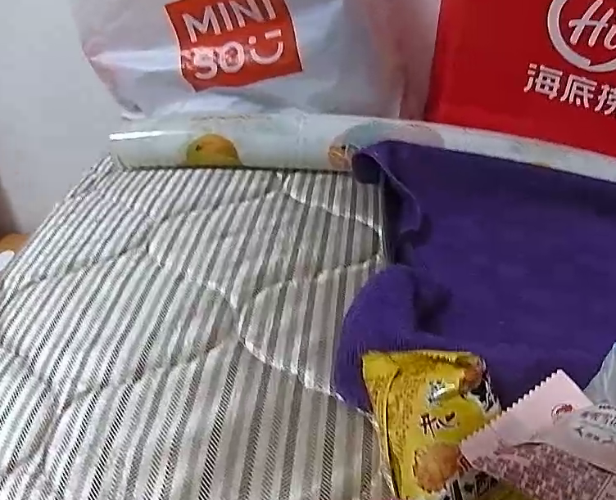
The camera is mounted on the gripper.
From where the picture was taken, the pale pink packet at pixel (592, 469) is about 11.6 centimetres away.
From where the picture was taken, the striped bed at pixel (132, 395) is about 21.5 centimetres away.
From where the picture was taken, the surface at (17, 76) is about 52.5 centimetres away.
From where the picture was taken, the yellow snack bag at pixel (428, 428) is about 15.2 centimetres away.
From where the picture was taken, the surface at (389, 466) is about 18.1 centimetres away.
From where the picture was taken, the surface at (185, 243) is about 31.3 centimetres away.
